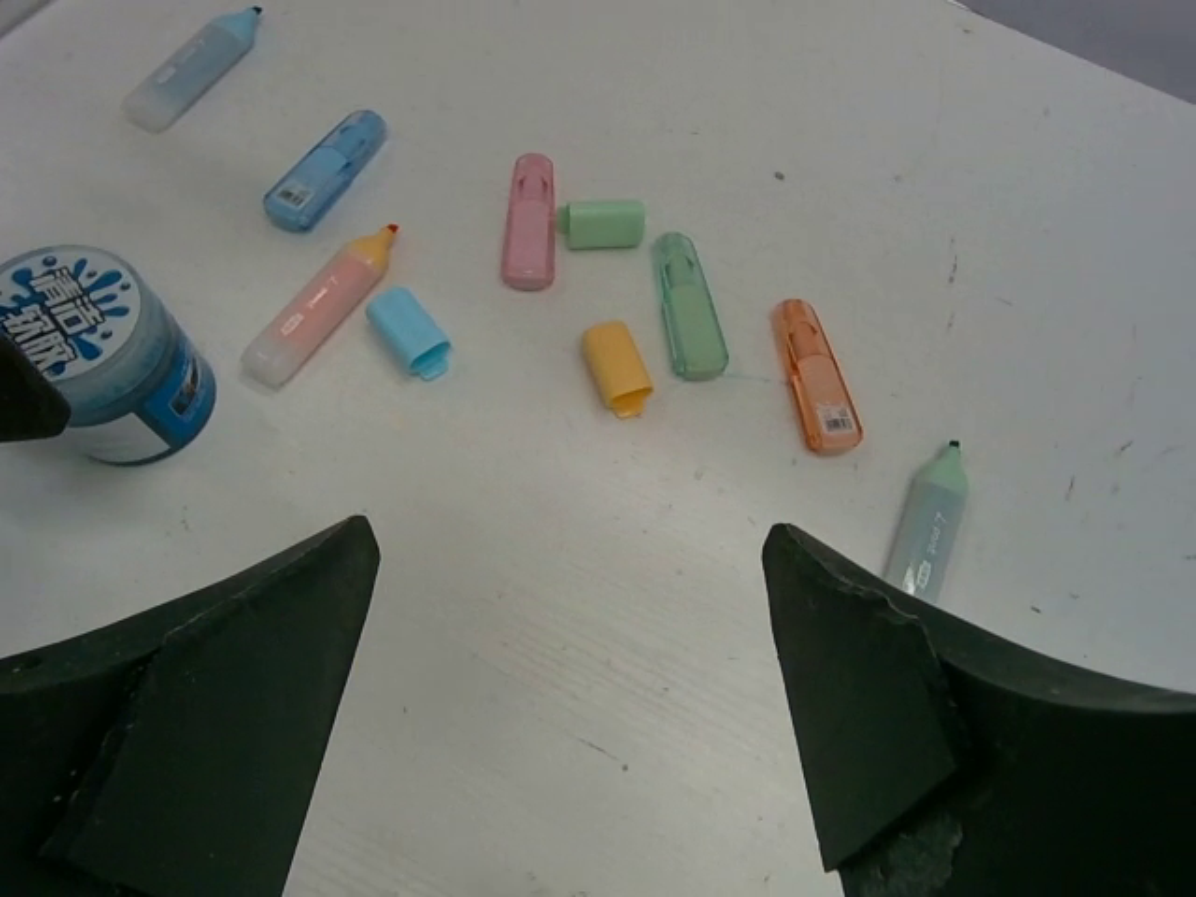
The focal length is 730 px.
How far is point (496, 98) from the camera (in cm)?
42.5
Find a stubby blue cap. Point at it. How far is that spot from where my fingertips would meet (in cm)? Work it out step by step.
Where the fingertips would meet: pixel (567, 541), depth ≈ 14.9 cm
Stubby blue cap: pixel (408, 331), depth ≈ 33.8 cm
Forward = object depth − fingertip depth = 33.8 − 14.9 = 18.9 cm
Right of the fingertips ≈ -8.2 cm
Down from the fingertips ≈ -7.6 cm
Straight-line distance = √(forward² + right² + down²) = √(18.9² + (-8.2)² + (-7.6)²) = 22.0 cm
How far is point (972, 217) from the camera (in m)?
0.42
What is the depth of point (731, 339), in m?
0.37
